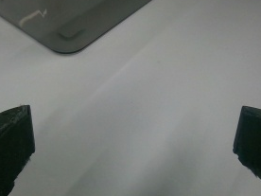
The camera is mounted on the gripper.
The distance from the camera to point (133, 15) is 9 inches.
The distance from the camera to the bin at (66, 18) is 8 inches.
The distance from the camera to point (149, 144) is 5 inches.
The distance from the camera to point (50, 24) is 8 inches.
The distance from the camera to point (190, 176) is 5 inches.
